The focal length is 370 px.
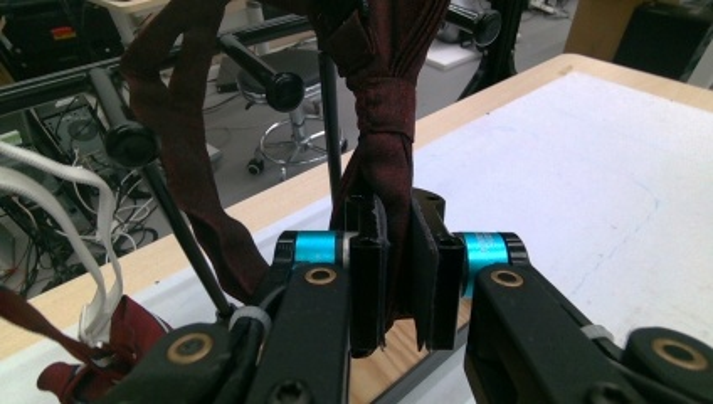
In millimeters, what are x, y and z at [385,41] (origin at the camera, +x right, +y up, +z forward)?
(8, 39, 88)

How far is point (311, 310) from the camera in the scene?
60 millimetres

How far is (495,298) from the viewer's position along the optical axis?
65 mm

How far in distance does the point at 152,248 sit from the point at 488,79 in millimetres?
1318

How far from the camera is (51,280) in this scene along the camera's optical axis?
108.7 centimetres

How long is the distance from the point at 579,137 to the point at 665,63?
1890 millimetres

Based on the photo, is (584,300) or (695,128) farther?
(695,128)

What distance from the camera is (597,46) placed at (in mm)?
1893

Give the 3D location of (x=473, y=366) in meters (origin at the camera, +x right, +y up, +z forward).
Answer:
(0.025, -0.035, 0.076)

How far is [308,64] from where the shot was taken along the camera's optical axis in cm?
113.9

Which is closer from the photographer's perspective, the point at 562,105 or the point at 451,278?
the point at 451,278

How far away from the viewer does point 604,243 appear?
291mm

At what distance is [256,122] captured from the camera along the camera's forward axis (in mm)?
1731

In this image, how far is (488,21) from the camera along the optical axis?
146 mm

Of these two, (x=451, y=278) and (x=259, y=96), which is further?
(x=259, y=96)

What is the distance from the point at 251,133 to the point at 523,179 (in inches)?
57.79

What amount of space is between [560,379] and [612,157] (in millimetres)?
409
